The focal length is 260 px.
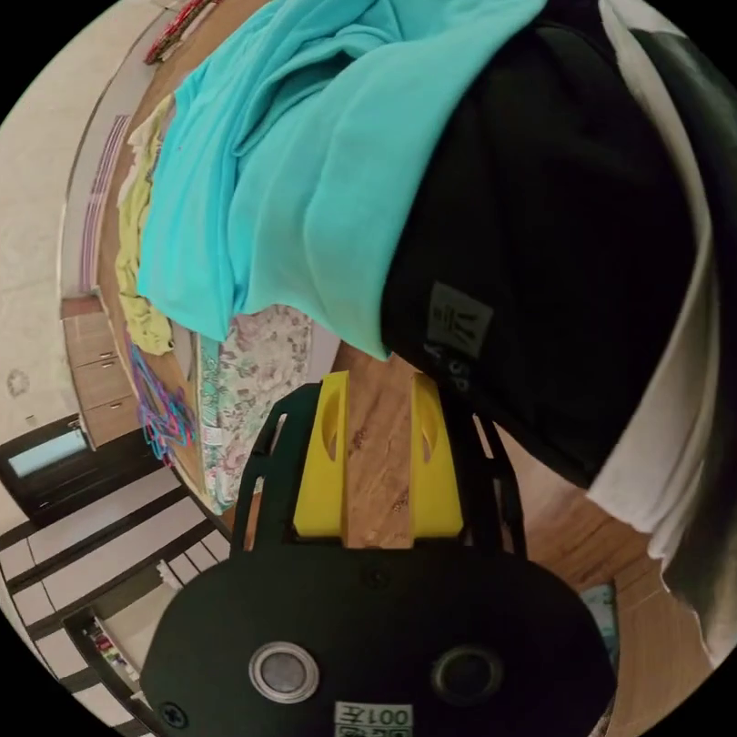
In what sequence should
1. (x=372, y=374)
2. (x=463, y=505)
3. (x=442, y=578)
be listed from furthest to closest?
(x=372, y=374) → (x=463, y=505) → (x=442, y=578)

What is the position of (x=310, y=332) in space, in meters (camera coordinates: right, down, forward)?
(-0.167, -0.104, 0.724)

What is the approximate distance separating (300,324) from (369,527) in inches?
54.98

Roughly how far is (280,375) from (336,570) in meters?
0.673

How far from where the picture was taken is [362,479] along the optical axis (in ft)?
4.429

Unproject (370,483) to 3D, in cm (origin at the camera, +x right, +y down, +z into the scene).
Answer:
(0.7, 63.6, 133.0)

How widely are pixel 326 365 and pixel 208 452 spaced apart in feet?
1.745

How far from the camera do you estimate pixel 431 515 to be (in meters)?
0.062

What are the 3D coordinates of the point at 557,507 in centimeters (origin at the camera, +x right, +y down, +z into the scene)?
(83.3, 61.3, 83.3)

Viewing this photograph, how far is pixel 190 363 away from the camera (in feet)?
1.551

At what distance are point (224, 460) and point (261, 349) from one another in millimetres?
359

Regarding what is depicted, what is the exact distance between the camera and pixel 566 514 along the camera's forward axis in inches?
31.96

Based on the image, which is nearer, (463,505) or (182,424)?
(463,505)

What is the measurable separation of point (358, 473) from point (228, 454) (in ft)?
2.800

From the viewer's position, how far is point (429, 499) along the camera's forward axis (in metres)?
0.066

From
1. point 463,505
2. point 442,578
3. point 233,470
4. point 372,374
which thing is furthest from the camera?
point 372,374

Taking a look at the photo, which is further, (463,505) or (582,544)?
(582,544)

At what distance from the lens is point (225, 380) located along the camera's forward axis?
0.528m

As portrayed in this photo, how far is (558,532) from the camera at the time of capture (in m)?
0.843

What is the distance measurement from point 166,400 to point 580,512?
5.174 ft

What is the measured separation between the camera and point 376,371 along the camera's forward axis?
1.120 meters

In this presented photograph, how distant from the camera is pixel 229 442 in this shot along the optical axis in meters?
0.634

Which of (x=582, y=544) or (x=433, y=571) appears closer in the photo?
(x=433, y=571)
